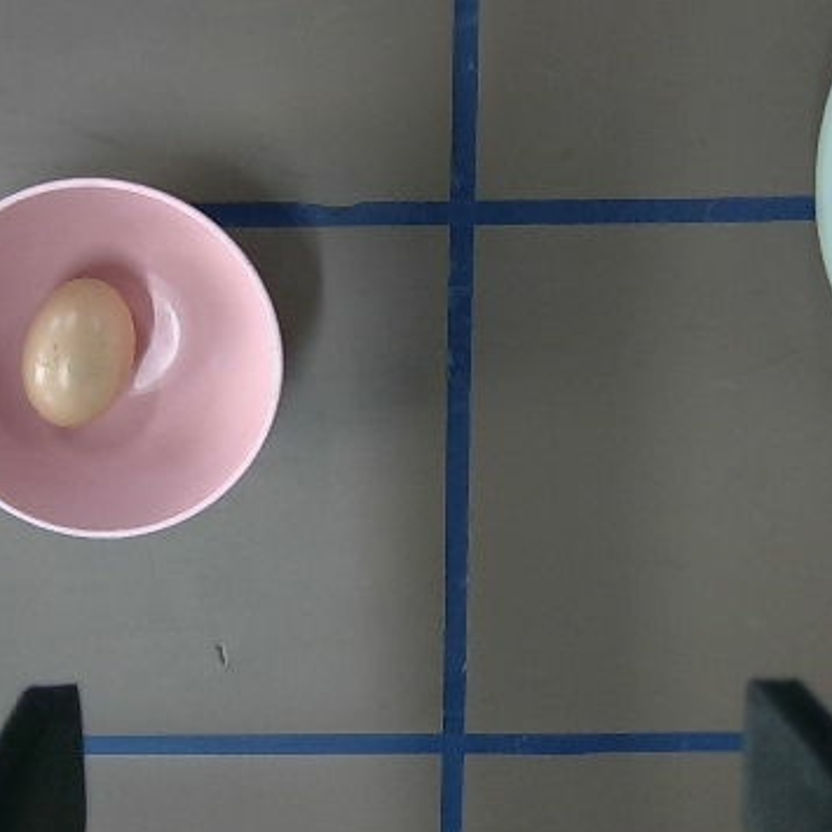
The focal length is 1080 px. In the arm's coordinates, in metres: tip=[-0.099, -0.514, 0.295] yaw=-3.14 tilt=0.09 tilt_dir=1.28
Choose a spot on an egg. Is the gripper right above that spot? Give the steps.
Egg: at (78, 341)
Going straight down, the gripper lands at: (370, 327)
Offset right in the image ≈ -0.113 m
Offset up in the image ≈ 0.001 m
Image right, in the arm's axes = (cos(yaw), sin(yaw)) = (cos(-3.14), sin(-3.14)) = (-1.000, -0.002)
Image up, in the arm's axes = (-sin(yaw), cos(yaw)) = (0.002, -1.000)
Move = offset right × image right + offset up × image up = -0.113 × (-1.000, -0.002) + 0.001 × (0.002, -1.000) = (0.113, -0.001) m
Target = tip + move = (-0.099, -0.514) + (0.113, -0.001) = (0.014, -0.515) m
Distance to move = √(0.113² + (-0.001)²) = 0.113 m
Lined up (within 0.02 m)? 0.113 ≥ 0.02, so no
